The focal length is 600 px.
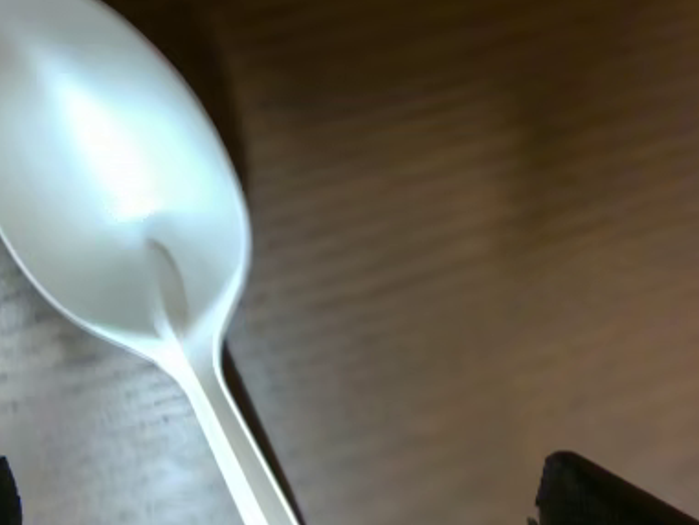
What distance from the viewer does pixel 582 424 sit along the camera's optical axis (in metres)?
0.143

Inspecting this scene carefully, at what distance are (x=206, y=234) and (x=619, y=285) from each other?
0.277ft

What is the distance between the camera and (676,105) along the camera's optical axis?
0.115 meters

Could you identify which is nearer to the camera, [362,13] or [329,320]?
[362,13]

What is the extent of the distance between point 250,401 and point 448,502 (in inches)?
2.26

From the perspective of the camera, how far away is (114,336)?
98mm

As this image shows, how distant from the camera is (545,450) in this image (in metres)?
0.144

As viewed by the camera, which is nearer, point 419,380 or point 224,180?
point 224,180

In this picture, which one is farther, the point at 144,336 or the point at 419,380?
the point at 419,380

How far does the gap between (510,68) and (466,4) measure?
1.3cm

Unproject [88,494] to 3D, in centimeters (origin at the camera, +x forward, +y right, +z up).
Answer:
(11.9, -5.5, -5.0)

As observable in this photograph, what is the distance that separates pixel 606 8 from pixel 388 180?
44 mm

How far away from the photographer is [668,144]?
0.387 feet

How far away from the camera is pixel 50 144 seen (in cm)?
8.5

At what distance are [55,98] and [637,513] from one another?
0.095 meters

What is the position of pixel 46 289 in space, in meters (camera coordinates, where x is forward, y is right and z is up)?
(0.092, -0.050, -0.004)

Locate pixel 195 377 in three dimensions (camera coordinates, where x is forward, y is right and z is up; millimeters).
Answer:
(109, -29, -22)

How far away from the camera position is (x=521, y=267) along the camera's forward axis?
4.78 inches

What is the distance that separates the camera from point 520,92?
10.7 centimetres

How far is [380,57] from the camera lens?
0.322ft

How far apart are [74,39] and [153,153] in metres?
0.019
